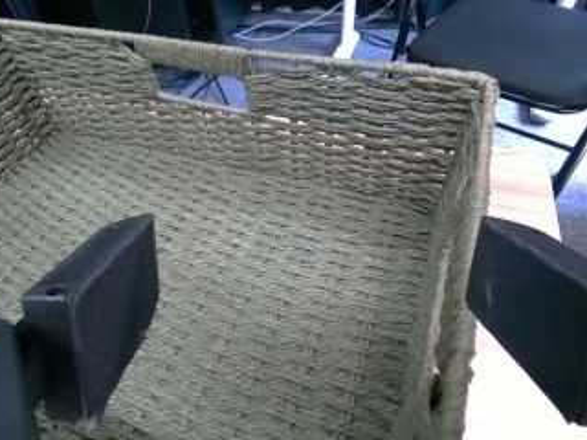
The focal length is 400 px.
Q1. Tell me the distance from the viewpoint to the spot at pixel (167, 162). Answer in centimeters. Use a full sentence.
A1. The depth of the spot at pixel (167, 162) is 35.8 centimeters.

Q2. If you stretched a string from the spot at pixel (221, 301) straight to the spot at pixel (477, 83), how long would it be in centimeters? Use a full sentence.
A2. The segment joining the spot at pixel (221, 301) and the spot at pixel (477, 83) has a length of 20.1 centimeters.

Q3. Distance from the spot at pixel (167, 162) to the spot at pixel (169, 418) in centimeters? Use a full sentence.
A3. The Euclidean distance from the spot at pixel (169, 418) to the spot at pixel (167, 162) measures 22.0 centimeters.

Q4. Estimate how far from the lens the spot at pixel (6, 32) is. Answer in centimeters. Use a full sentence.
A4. In this image, the depth of the spot at pixel (6, 32) is roughly 31.3 centimeters.

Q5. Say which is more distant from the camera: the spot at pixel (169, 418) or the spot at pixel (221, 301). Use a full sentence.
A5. Seen from the camera, of the spot at pixel (169, 418) and the spot at pixel (221, 301) the further one is the spot at pixel (221, 301).

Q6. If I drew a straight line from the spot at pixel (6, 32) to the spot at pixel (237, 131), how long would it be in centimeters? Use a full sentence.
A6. As the crow flies, the spot at pixel (6, 32) to the spot at pixel (237, 131) is 21.0 centimeters.

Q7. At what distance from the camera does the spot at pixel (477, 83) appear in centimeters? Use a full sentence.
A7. Looking through the camera, the spot at pixel (477, 83) is about 22.0 centimeters away.

